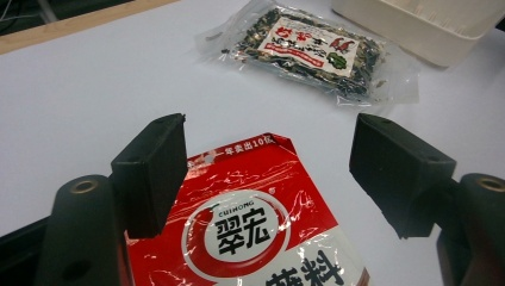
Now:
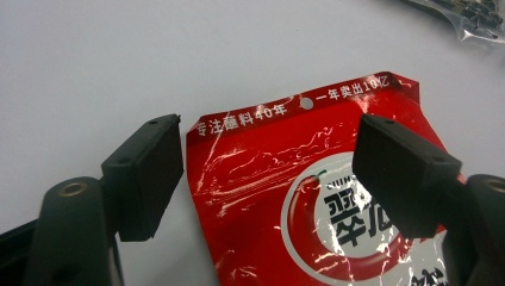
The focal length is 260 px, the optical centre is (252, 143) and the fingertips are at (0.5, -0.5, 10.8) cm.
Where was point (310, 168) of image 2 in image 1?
[207, 203]
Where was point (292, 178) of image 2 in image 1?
[193, 210]
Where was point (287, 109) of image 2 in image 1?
[194, 163]
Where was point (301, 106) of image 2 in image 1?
[205, 161]
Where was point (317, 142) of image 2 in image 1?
[214, 185]
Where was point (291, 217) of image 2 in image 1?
[188, 236]
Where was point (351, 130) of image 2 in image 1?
[242, 175]
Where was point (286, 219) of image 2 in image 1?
[185, 238]
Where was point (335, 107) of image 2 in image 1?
[230, 160]
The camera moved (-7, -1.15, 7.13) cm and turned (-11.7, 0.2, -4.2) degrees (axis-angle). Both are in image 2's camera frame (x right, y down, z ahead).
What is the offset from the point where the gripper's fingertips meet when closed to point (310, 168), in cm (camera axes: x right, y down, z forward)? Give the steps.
Same point in image 1: (207, 203)
Lens distortion: small
With the camera's turn undone = (207, 203) rotated by (11.7, -0.2, 4.2) degrees = (205, 146)
Disparity in x = 205 - 310 = -105 px
Pixels from centre = 205 - 252 = -47 px
Depth = (focal length × move right - pixels from centre × move ahead) / disparity = (260 × (-7) - (-47) × 7.13) / (-105) = (-1820 - (-335.11)) / (-105) = -1484.89 / (-105) = 14.1 cm
Right of the camera = (x - centre x) × depth / focal length = (310 - 252) × 14.1 / 260 = 3.1 cm
Down from the camera = (y - centre y) × depth / focal length = (168 - 143) × 14.1 / 260 = 1.4 cm
Offset = (right, down, depth) - fingertips = (3.1, 1.4, 14.1) - (0.5, -0.5, 10.8) = (2.6, 1.9, 3.3) cm
Between the fingers? no
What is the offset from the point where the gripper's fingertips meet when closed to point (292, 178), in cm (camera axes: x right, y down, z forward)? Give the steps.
Same point in image 1: (193, 210)
Lens distortion: small
With the camera's turn undone = (193, 210) rotated by (11.7, -0.2, 4.2) degrees = (191, 151)
Disparity in x = 191 - 292 = -101 px
Pixels from centre = 191 - 252 = -61 px
Depth = (focal length × move right - pixels from centre × move ahead) / disparity = (260 × (-7) - (-61) × 7.13) / (-101) = (-1820 - (-434.93)) / (-101) = -1385.07 / (-101) = 13.7 cm
Right of the camera = (x - centre x) × depth / focal length = (292 - 252) × 13.7 / 260 = 2.1 cm
Down from the camera = (y - centre y) × depth / focal length = (178 - 143) × 13.7 / 260 = 1.8 cm
Offset = (right, down, depth) - fingertips = (2.1, 1.8, 13.7) - (0.5, -0.5, 10.8) = (1.6, 2.3, 2.9) cm
Between the fingers? no
